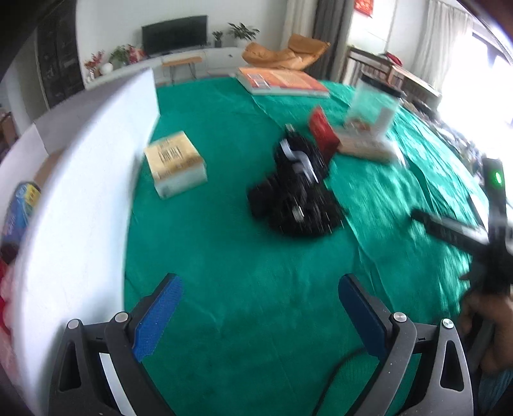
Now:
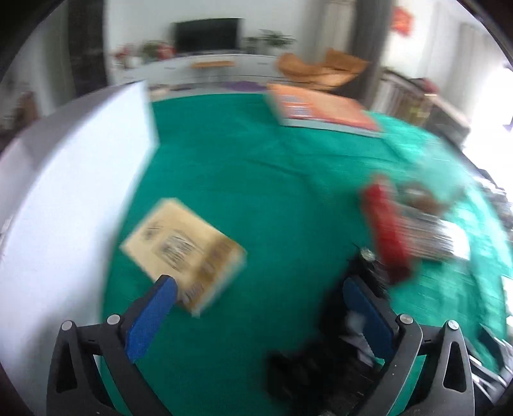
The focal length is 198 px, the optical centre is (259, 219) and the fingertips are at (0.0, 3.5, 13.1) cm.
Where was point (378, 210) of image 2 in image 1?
[316, 124]
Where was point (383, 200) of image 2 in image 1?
[320, 118]
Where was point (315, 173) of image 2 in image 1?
[277, 117]
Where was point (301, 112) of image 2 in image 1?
[263, 83]
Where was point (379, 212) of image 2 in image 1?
[316, 125]
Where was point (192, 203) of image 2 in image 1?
[192, 134]
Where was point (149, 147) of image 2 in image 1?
[157, 114]
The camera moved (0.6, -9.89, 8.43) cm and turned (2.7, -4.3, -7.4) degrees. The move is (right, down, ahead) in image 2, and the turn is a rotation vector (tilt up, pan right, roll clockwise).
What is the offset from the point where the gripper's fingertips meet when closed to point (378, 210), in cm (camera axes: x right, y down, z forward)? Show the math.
In image 1: (316, 124)
Lens distortion: too large to triangulate
Depth: about 15.4 cm
Right of the camera: about 10.7 cm
Down from the camera: about -0.8 cm
Offset = (right, down, depth) - fingertips = (10.7, -0.8, 15.4) - (0.0, 3.5, 13.1) = (10.7, -4.3, 2.3) cm
Is that point where the fingertips would close? no
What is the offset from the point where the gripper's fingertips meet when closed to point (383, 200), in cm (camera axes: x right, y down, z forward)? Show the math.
In image 1: (320, 118)
Lens distortion: too large to triangulate
Depth: about 15.7 cm
Right of the camera: about 11.6 cm
Down from the camera: about -1.7 cm
Offset = (right, down, depth) - fingertips = (11.6, -1.7, 15.7) - (0.0, 3.5, 13.1) = (11.6, -5.2, 2.6) cm
Is that point where the fingertips would close? no
